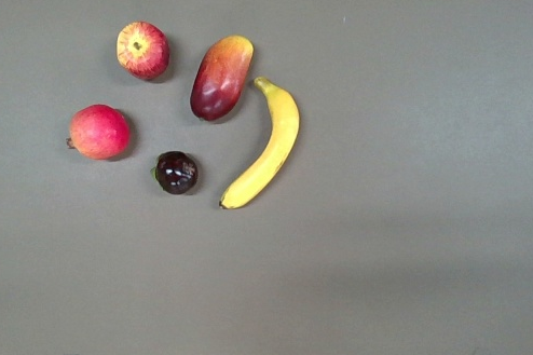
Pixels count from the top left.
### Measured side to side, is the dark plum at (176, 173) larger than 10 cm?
No.

